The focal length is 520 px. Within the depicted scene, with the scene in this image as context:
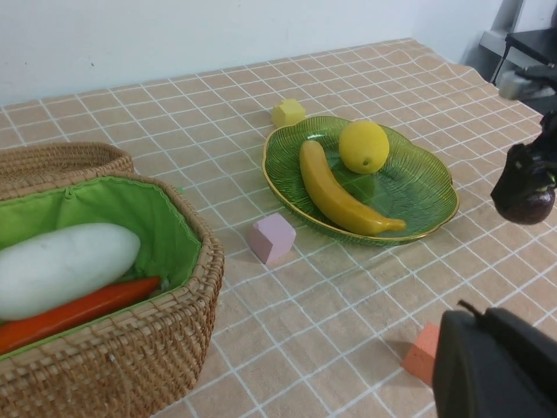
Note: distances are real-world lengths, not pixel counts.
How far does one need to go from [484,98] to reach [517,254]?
450 mm

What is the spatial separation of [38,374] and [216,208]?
358mm

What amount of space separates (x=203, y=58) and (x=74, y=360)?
0.654 m

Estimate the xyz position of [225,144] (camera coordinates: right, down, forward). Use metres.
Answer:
(-0.076, -0.092, 0.752)

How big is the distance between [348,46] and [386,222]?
0.598 m

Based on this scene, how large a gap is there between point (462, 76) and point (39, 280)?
37.24 inches

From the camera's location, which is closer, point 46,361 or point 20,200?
point 46,361

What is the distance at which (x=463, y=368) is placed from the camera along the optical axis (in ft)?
0.314

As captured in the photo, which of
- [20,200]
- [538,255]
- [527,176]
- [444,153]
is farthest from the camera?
[444,153]

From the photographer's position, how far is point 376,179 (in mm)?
738

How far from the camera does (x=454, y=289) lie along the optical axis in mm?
609

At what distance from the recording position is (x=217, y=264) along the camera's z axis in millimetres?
403

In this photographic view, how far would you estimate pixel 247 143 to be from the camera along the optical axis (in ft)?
2.508

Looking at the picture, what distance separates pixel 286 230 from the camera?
578mm

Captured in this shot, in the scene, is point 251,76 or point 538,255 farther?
point 251,76

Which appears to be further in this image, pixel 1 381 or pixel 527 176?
pixel 527 176

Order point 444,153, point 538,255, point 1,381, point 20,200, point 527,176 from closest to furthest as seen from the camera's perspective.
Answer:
point 1,381
point 20,200
point 527,176
point 538,255
point 444,153

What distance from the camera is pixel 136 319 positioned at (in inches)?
13.44

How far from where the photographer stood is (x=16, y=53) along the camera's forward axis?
2.254ft

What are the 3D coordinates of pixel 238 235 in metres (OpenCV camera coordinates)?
(-0.047, 0.031, 0.612)

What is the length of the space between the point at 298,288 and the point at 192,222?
18.7 cm

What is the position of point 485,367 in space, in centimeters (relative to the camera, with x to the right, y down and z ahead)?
(3.6, 2.8, 9.3)

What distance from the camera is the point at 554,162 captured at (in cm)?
50.7
